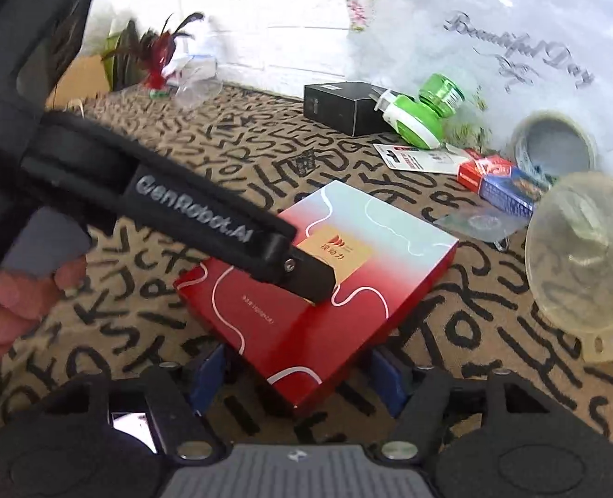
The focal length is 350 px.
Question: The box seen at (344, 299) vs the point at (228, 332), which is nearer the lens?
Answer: point at (228, 332)

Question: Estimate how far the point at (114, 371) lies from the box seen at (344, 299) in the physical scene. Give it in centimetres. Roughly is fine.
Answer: 13

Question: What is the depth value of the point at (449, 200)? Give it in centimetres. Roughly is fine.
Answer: 26

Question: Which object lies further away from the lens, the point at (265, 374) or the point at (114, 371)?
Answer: point at (114, 371)

